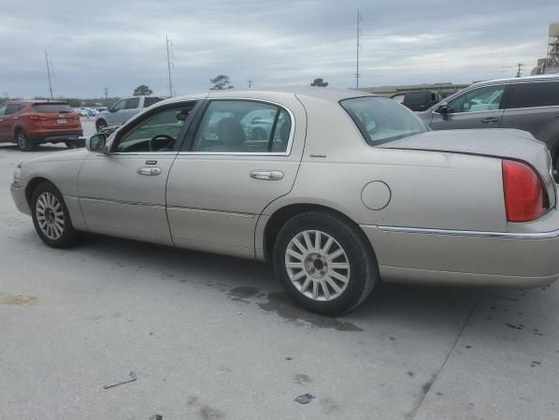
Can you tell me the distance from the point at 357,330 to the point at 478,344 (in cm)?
74

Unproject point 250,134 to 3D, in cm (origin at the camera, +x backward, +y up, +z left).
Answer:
(-391, 57, 22)

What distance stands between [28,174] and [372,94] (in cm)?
357

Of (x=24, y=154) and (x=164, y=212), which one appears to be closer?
(x=164, y=212)

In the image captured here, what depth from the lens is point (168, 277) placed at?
4482 mm

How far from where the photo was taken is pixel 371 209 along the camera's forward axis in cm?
322

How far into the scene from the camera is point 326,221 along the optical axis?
11.1 ft

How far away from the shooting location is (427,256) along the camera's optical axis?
3.12m

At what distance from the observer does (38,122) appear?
15601 millimetres

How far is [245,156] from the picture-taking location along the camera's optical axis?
3.80m

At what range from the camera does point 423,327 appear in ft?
11.3

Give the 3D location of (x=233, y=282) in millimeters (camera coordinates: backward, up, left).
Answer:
(-4331, -609, 386)

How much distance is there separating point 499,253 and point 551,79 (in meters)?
6.32

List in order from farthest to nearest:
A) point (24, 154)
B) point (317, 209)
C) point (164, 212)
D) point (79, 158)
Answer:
point (24, 154) > point (79, 158) > point (164, 212) > point (317, 209)

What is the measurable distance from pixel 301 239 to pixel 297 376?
1.00 metres

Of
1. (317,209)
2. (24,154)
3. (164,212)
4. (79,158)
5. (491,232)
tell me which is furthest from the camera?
(24,154)

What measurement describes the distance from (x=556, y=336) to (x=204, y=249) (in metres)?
2.55

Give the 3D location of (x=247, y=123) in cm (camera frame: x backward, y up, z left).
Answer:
(-395, 67, 25)

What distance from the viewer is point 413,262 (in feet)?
10.4

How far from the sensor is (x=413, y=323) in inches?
138

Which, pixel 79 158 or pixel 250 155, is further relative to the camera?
pixel 79 158

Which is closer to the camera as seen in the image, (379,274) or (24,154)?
(379,274)

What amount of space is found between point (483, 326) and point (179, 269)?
2589 mm
